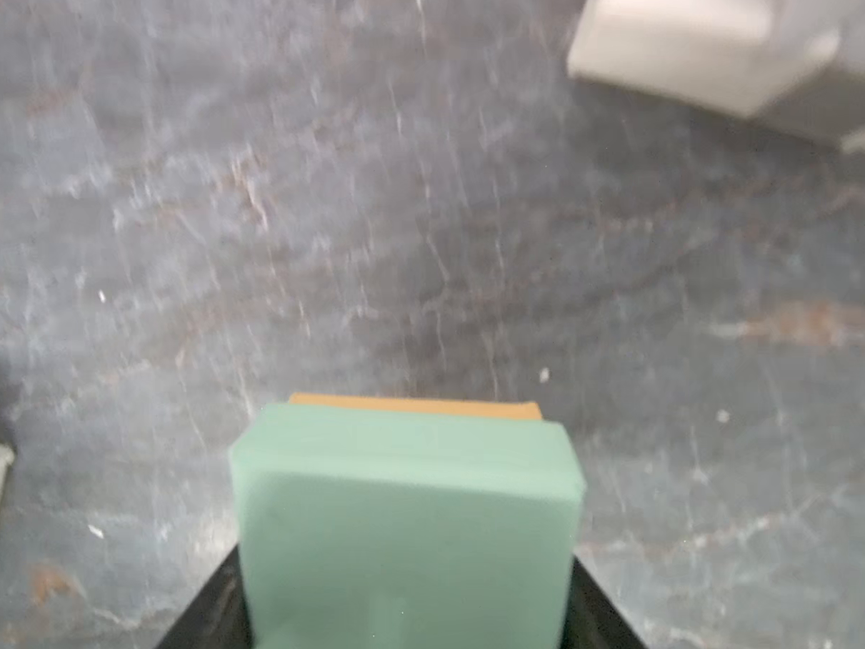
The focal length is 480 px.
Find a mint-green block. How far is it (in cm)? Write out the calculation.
Pixel: (408, 519)
Edges: (241, 558), (571, 558)
Span in the image = 571 - 241 = 330 px
Real span ≈ 5.0 cm
Depth = focal length * real span / span in the image = 480 * 5.0 / 330 = 7.3 cm
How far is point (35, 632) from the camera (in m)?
0.162
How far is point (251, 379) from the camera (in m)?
0.146
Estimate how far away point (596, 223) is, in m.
0.129
